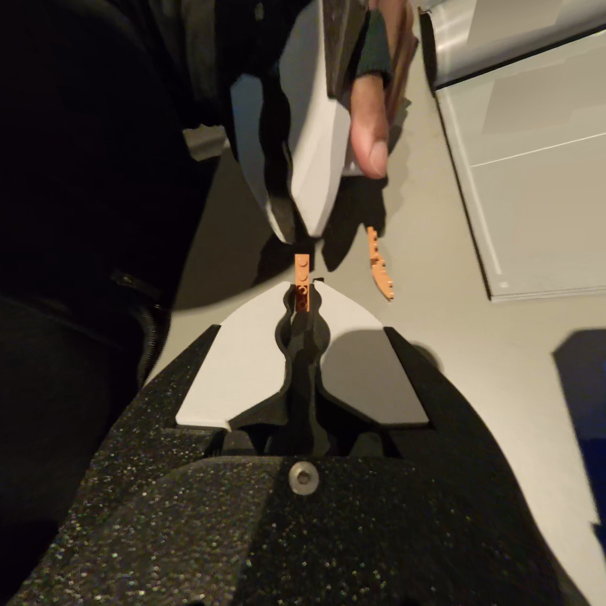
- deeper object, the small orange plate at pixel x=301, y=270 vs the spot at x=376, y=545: The small orange plate at pixel x=301, y=270
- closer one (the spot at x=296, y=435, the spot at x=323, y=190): The spot at x=323, y=190
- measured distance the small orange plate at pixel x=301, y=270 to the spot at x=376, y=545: 117 mm
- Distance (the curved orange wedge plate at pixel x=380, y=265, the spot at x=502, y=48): 181 mm
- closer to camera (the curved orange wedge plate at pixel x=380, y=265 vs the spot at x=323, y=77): The spot at x=323, y=77
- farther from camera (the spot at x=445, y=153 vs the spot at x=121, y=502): The spot at x=445, y=153
